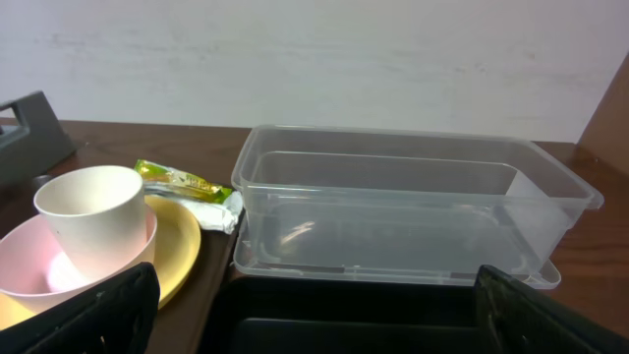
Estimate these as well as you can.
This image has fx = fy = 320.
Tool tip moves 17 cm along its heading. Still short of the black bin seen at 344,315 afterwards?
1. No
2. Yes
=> 1
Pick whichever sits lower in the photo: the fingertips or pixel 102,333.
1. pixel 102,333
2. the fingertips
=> 1
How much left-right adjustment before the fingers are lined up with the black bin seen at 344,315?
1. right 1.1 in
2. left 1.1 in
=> 1
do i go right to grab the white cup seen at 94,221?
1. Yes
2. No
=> 2
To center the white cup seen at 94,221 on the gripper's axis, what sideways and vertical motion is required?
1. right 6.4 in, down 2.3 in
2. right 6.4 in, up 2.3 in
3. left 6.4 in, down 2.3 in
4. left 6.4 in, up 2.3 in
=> 3
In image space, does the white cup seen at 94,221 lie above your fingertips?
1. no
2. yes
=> 2
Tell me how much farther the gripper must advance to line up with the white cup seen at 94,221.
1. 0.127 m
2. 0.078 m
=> 1
